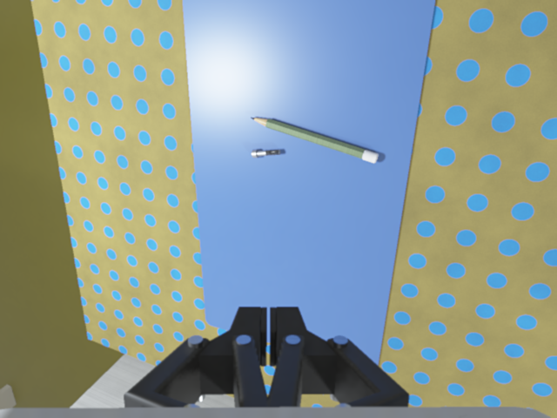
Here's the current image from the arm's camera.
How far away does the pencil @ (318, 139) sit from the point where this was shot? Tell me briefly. The depth is 37.5 cm.
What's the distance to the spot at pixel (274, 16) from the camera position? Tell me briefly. Around 35.6 cm.
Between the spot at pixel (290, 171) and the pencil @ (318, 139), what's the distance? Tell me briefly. About 5.1 cm, straight-line.
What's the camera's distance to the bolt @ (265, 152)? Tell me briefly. Looks like 40.3 cm.
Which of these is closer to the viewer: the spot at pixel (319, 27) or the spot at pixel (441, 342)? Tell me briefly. Should be the spot at pixel (319, 27).
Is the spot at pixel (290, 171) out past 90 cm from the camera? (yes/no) no
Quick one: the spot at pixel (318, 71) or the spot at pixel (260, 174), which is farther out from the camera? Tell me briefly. That's the spot at pixel (260, 174).
